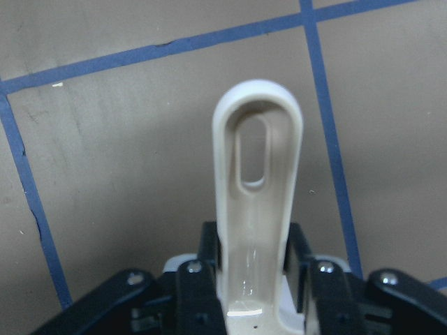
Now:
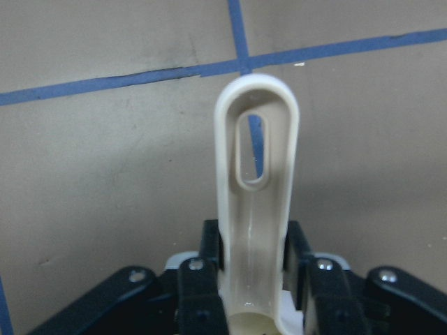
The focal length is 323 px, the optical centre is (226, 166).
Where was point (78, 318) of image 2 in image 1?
on the gripper
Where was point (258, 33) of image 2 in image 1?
[9, 54]
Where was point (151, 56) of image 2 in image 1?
out of view
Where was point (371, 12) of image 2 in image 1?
[132, 20]
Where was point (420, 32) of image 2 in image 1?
[189, 38]
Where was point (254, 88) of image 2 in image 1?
moved
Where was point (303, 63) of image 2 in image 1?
[63, 83]
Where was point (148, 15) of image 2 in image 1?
out of view
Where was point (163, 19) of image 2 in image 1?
out of view
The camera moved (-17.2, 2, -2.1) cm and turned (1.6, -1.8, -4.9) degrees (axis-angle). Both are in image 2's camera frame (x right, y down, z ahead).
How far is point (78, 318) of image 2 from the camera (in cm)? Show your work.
Match in image 1: it moves with the camera, so can't triangulate
Estimated depth ≈ 8.5 cm
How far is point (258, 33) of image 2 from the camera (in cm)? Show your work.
Match in image 1: (9, 54)
Lens distortion: small
With the camera's turn undone = (9, 54) rotated by (-1.6, 1.8, 4.9) degrees = (35, 49)
Disparity in x = 35 - 258 = -223 px
Pixels from centre = 35 - 226 = -191 px
Depth = (focal length × move right - pixels from centre × move ahead) / disparity = (323 × (-17.2) - (-191) × (-2.1)) / (-223) = (-5555.6 - 401.1) / (-223) = -5956.7 / (-223) = 26.7 cm
